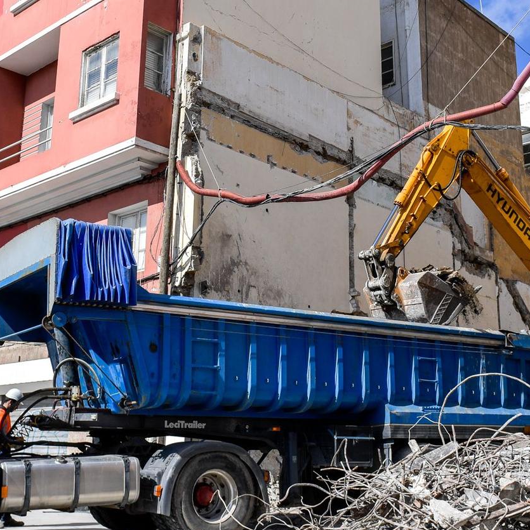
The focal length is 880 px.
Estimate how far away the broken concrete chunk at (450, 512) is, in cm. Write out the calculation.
Edge pixels: (426, 503), (469, 519)
Actual size ≈ 34.1 cm
Size in pixels = √((469 − 426)² + (519 − 503)²) = 46 px
Distance = focal length × actual size ÷ size in pixels = 880 × 34.1 ÷ 46 = 652.3 cm
